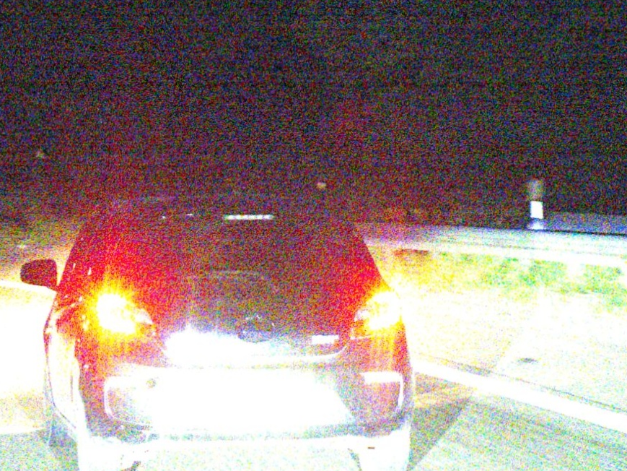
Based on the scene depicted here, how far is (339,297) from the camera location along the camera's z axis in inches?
444

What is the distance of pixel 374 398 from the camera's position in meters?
11.1

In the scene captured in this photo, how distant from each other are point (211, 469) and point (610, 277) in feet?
51.9

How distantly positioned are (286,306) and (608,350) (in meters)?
10.4

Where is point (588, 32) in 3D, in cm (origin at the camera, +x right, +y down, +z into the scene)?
(353, -259, 3173)

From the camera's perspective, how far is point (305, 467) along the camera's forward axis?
35.4 feet

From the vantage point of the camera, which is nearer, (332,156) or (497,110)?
(497,110)

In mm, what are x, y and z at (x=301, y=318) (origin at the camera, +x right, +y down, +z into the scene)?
(-54, 366, 10948)

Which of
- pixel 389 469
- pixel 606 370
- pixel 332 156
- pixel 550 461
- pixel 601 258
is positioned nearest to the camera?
pixel 389 469

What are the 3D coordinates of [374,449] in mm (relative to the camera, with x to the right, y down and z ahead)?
(268, 935, 10860)

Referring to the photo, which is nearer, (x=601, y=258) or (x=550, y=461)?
(x=550, y=461)

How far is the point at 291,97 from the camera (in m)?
78.6

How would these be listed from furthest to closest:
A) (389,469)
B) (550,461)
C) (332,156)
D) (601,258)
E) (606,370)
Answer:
(332,156)
(601,258)
(606,370)
(550,461)
(389,469)

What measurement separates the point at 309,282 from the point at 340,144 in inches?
2564

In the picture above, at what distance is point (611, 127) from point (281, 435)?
2242cm

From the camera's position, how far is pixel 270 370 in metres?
10.8

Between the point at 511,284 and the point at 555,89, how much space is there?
7086mm

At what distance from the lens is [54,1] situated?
46424mm

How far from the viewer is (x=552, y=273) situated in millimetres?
27395

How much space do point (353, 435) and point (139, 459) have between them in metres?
0.95

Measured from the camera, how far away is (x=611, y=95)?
32.9m

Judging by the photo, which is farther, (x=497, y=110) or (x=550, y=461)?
(x=497, y=110)

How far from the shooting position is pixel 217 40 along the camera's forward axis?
47.6 meters
